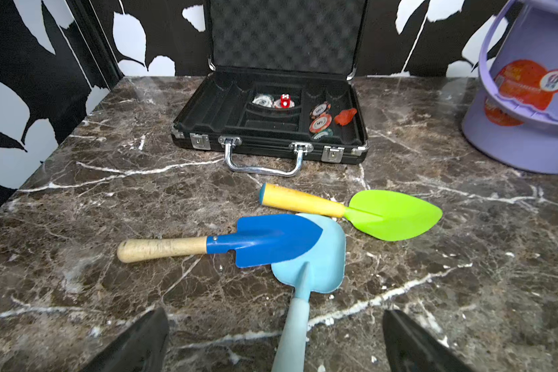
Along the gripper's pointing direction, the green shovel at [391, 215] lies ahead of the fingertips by 17.3cm.
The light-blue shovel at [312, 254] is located 14.0cm from the end effector's fingertips.
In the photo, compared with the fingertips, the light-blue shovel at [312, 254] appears higher.
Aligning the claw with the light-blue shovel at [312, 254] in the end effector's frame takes 4.0cm right and 6.8cm down.
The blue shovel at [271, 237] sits 14.4cm from the gripper's fingertips.
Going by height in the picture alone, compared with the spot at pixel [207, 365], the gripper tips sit higher.
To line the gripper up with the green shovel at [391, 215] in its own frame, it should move 14.6cm right and 6.1cm down.
